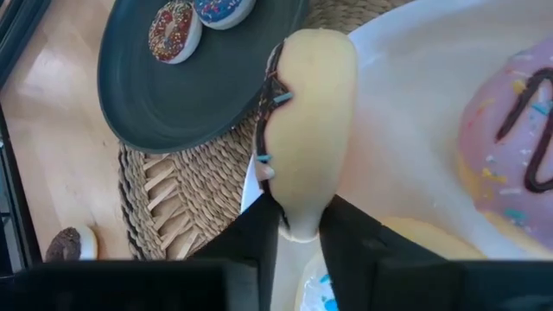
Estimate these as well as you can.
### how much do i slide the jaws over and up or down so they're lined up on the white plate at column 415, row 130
5.5 centimetres right, then 2.0 centimetres up

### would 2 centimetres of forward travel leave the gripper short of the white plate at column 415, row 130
yes

